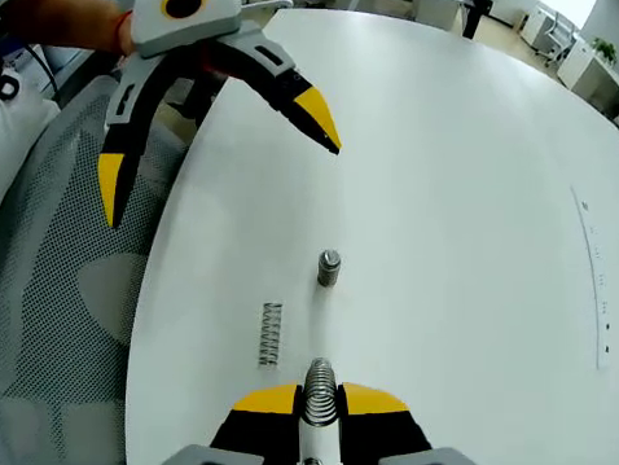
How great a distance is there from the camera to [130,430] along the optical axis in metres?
0.173

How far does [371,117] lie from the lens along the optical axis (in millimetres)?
323

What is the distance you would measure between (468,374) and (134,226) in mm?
378

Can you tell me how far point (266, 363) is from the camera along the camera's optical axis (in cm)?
20.6

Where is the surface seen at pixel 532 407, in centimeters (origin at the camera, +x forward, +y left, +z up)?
(17.0, -23.6, -17.8)

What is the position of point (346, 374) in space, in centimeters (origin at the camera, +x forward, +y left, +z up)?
(20.2, -3.0, -11.7)

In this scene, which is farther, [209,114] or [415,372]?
[209,114]

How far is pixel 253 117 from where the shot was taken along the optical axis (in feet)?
1.067

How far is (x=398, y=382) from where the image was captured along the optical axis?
19.7 cm

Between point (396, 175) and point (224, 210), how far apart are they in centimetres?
18.5

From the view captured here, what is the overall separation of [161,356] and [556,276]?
0.445 metres

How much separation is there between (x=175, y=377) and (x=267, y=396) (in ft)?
0.565

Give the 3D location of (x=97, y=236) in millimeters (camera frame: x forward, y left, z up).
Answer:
(225, 223, 2)

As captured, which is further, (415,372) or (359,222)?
(359,222)

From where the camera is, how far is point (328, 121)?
0.571 feet

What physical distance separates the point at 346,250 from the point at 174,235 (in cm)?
17.4

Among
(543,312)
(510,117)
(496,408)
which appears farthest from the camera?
(510,117)

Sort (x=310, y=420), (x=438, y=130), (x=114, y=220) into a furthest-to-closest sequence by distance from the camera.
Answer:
(x=438, y=130) → (x=114, y=220) → (x=310, y=420)

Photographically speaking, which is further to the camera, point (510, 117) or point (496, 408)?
point (510, 117)

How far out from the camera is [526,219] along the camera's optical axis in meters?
0.261

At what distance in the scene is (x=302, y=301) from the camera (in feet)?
0.752

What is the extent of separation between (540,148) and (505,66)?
11.62 inches

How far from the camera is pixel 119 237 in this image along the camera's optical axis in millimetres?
246
